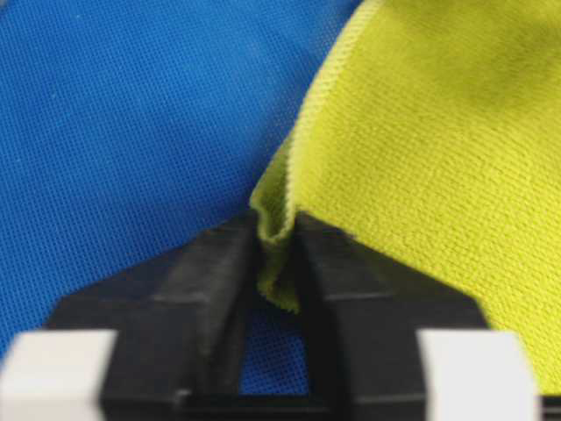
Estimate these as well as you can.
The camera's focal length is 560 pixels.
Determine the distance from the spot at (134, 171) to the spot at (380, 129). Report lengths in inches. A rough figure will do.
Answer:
roughly 3 in
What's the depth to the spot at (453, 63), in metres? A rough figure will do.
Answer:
About 0.17 m.
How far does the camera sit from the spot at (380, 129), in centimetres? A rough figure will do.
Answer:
Around 17 cm.
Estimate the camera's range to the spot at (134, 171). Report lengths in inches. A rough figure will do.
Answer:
Maybe 6 in.
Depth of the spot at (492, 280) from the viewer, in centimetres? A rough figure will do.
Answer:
Estimated at 16 cm.
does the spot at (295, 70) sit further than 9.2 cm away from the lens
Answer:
yes
